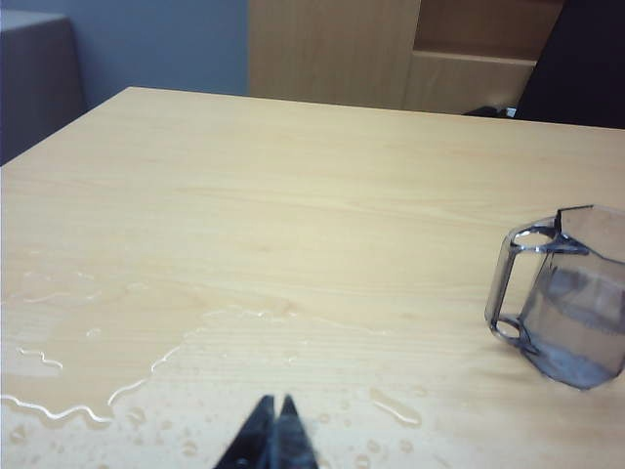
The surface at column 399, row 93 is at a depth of 1556 mm.
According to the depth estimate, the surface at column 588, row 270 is 253 mm from the camera.
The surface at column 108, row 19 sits 1980 mm from the camera.
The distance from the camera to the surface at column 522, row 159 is 678 mm.
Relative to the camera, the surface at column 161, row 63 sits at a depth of 2049 mm.
